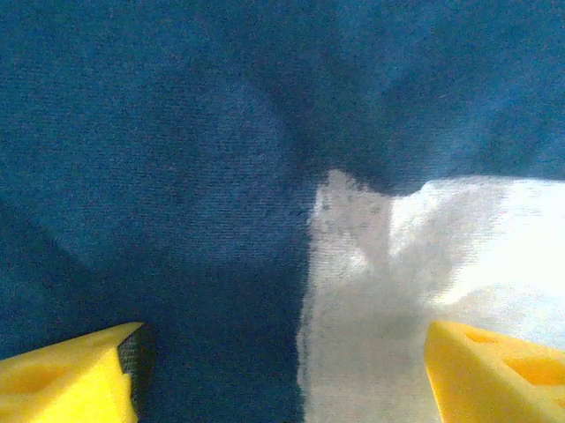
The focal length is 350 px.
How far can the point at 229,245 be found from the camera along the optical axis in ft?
0.293

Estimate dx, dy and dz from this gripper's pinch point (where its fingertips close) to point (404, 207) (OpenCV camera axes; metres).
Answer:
(0.031, -0.036, 0.000)

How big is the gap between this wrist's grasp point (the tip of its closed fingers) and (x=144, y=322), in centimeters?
3.9

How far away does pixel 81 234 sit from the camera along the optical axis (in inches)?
3.42

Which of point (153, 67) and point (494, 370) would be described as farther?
point (153, 67)

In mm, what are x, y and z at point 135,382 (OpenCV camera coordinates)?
(-37, 43, 85)

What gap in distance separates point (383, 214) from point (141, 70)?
0.237 ft

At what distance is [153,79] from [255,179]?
0.116 ft

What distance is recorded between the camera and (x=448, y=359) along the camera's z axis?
0.267 ft

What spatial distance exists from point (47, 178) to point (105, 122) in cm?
2.0

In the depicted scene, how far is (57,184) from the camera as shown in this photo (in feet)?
0.277

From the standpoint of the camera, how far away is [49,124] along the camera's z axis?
8.3cm

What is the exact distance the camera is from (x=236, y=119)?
0.087 metres

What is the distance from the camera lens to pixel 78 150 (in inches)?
3.33

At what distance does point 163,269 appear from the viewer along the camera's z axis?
3.50 inches

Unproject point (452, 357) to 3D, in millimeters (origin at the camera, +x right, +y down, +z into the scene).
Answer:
(39, 34, 80)

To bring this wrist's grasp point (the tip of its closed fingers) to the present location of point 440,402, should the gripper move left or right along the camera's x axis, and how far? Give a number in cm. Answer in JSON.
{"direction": "right", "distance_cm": 3.8}

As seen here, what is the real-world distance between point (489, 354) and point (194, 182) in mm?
76

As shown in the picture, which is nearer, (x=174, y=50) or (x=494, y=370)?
(x=494, y=370)

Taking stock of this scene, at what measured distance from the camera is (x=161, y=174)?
87mm

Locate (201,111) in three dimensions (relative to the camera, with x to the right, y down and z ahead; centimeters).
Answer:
(-2.0, -2.5, 8.6)
